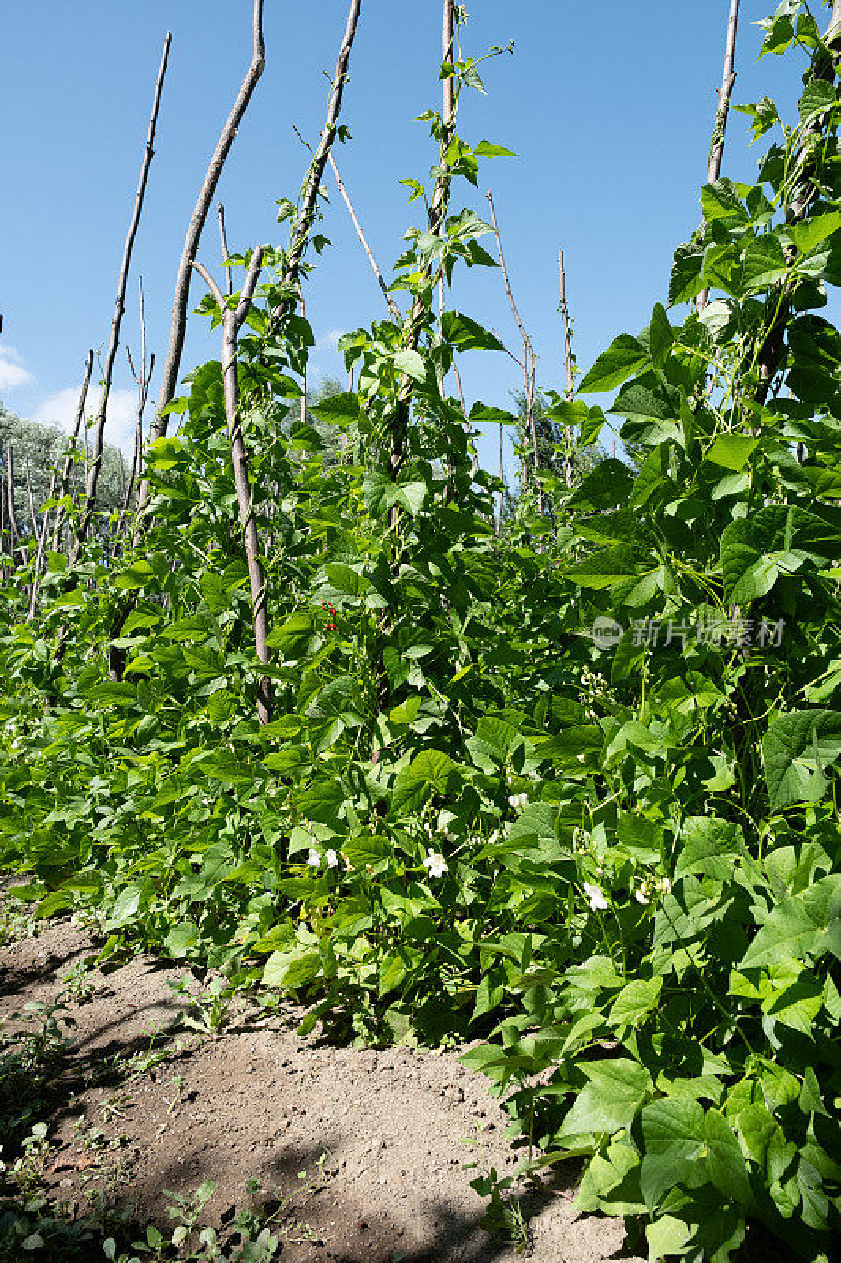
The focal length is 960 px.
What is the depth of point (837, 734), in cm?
97.2
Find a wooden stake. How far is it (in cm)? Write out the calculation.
Location: (119, 311)
Opposite edges: (76, 558), (171, 32)
Size in the image = √((171 − 76)² + (558 − 32)²) = 535 px
True size ≈ 139.5 cm
Depth = focal length × true size / size in the image = 960 × 139.5 / 535 = 250.3 cm
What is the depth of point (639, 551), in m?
1.051
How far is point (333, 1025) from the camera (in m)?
1.462
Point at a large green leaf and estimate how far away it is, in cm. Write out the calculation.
Location: (669, 1145)
Opposite edges: (650, 1210), (682, 1099)
Size in the image = √((682 − 650)² + (1210 − 1099)²) = 116 px
True size ≈ 11.0 cm
Depth = focal length × true size / size in the image = 960 × 11.0 / 116 = 91.0 cm
